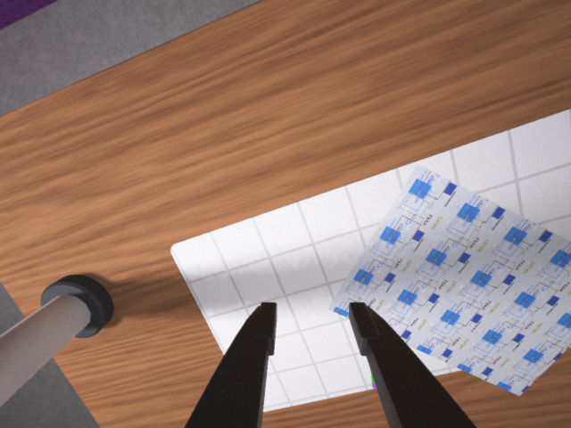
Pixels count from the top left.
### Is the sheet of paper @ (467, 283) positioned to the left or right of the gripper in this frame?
right

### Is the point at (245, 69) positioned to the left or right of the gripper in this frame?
left

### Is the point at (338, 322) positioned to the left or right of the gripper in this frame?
right

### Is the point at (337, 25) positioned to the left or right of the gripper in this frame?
right

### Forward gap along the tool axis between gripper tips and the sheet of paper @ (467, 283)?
187 millimetres

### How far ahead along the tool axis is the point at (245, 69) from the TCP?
195 millimetres

